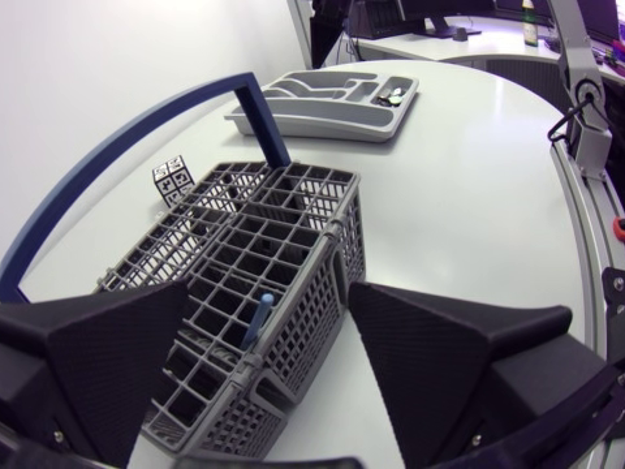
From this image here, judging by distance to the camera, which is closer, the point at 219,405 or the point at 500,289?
the point at 219,405

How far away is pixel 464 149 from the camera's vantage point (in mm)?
412

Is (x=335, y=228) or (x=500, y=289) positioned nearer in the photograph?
(x=335, y=228)

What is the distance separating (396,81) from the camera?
1.966 feet

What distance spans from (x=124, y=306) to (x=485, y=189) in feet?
1.319

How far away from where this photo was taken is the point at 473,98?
0.535 metres

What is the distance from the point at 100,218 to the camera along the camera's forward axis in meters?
0.499

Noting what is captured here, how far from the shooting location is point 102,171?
0.111 metres

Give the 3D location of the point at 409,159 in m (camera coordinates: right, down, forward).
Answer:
(0.149, -0.109, 0.420)

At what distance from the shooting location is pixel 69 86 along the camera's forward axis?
428mm

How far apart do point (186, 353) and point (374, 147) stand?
1.359 feet

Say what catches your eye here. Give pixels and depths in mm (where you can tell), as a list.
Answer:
- basket [253, 248]: 190 mm
- thin blue stick [259, 319]

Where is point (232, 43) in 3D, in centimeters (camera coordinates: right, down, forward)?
(-25.8, -66.2, 84.2)

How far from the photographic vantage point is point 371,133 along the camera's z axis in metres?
0.441

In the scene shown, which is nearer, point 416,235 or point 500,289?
point 500,289

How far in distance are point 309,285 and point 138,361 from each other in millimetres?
118

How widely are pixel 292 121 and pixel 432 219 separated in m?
0.305

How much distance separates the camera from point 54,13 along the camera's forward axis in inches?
12.32
